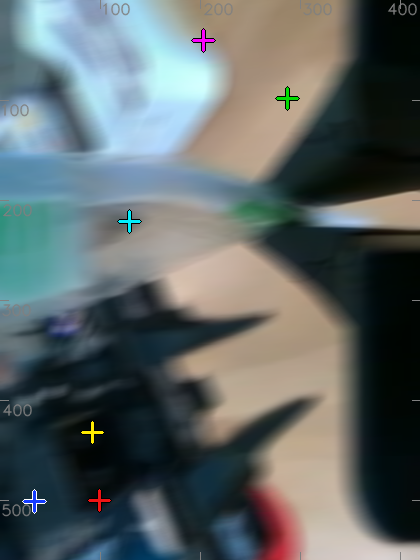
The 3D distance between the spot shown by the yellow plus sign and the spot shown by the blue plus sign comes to 3.7 centimeters.
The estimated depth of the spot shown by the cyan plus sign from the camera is 8.9 centimeters.
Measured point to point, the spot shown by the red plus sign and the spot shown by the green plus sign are 26.7 centimeters apart.
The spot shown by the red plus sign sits 17.4 centimeters from the camera.
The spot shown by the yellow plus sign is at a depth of 19.8 centimeters.
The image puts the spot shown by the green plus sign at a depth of 26.4 centimeters.
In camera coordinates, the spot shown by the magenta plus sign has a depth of 29.7 centimeters.
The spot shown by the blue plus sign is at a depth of 17.0 centimeters.
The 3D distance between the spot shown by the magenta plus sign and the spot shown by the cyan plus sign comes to 27.8 centimeters.
